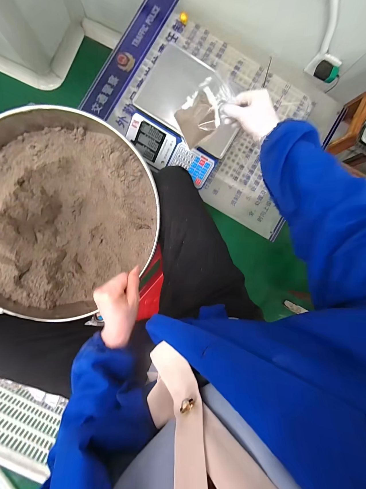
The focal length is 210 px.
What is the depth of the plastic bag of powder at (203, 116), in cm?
50.3
